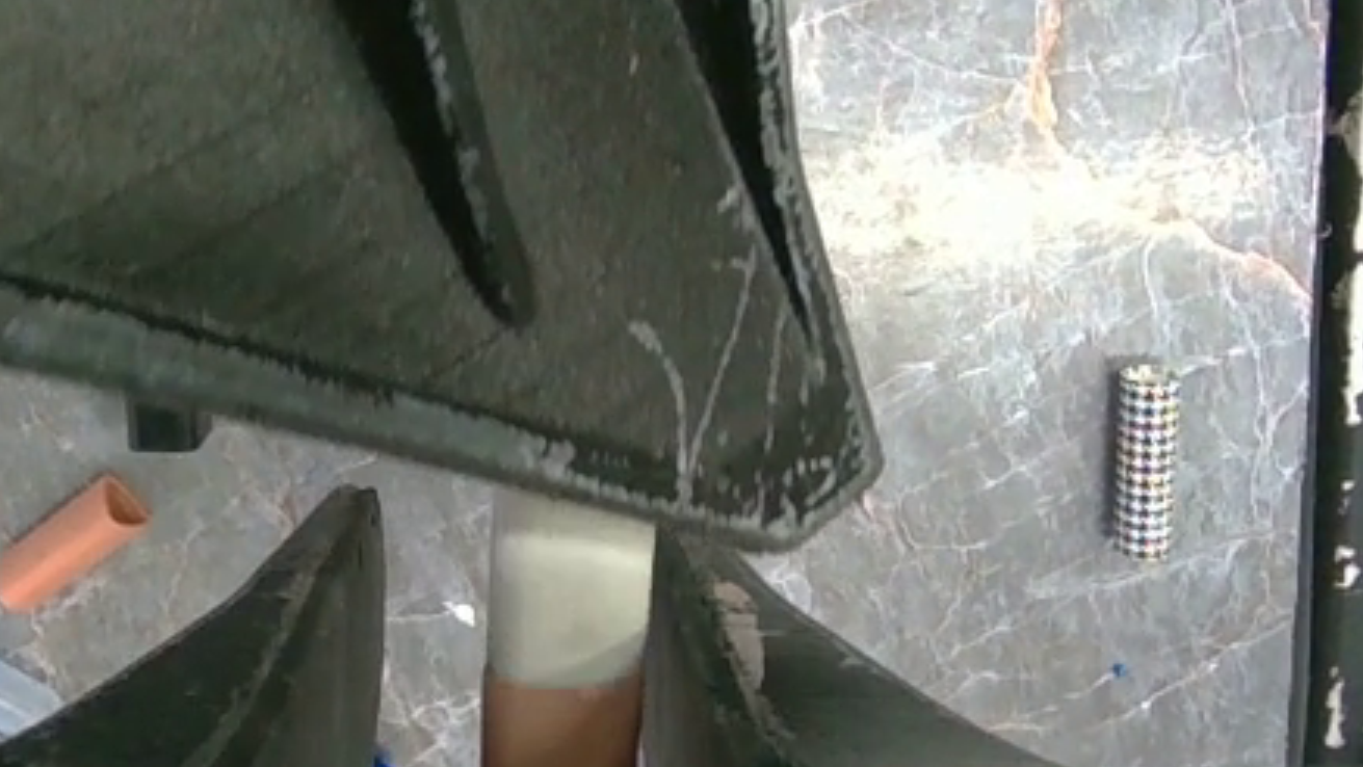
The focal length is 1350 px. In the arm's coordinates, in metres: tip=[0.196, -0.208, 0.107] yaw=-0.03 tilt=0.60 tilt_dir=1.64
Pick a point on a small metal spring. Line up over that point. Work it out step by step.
Small metal spring: at (1149, 388)
Spot straight below the gripper: (505, 512)
Error right in the image ≈ 0.108 m
Error up in the image ≈ -0.018 m (measured in the arm's xy plane; from this camera angle, the point appears above the landing spot)
Image right, in the arm's axes = (cos(yaw), sin(yaw)) = (cos(-0.03), sin(-0.03)) = (1.000, -0.030)
Image up, in the arm's axes = (-sin(yaw), cos(yaw)) = (0.030, 1.000)
Move = error right · image right + error up · image up = 0.108 · (1.000, -0.030) + (-0.018) · (0.030, 1.000) = (0.107, -0.021) m
Target = tip + move = (0.196, -0.208) + (0.107, -0.021) = (0.303, -0.229) m
Distance to move = √(0.107² + (-0.021)²) = 0.109 m
Lined up to begin with (within 0.02 m)? 0.109 ≥ 0.02, so no
